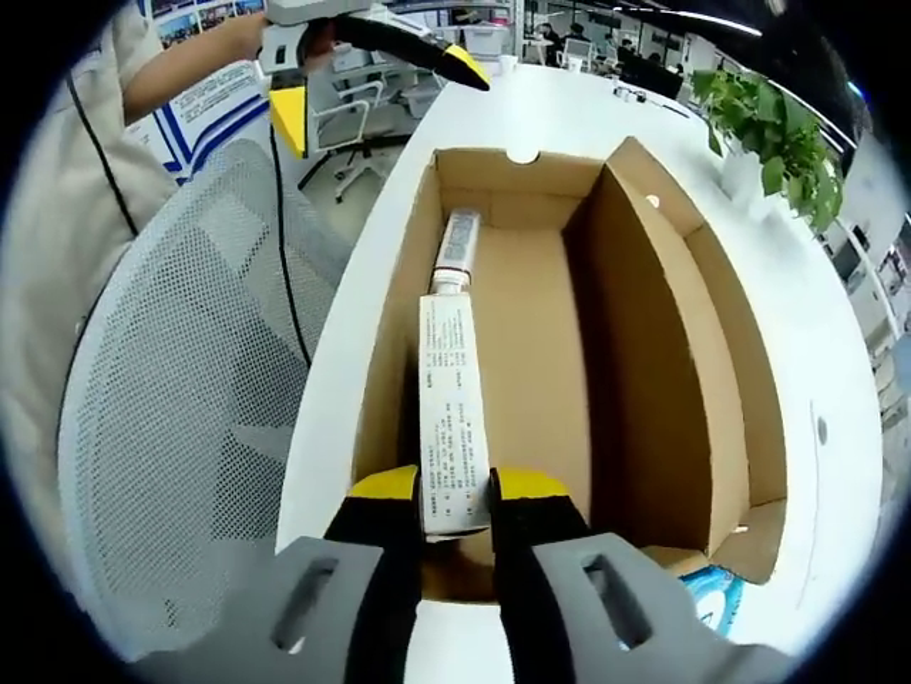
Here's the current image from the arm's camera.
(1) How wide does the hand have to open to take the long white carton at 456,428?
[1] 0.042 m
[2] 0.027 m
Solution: 2
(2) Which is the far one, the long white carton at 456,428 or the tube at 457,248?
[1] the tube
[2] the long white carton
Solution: 1
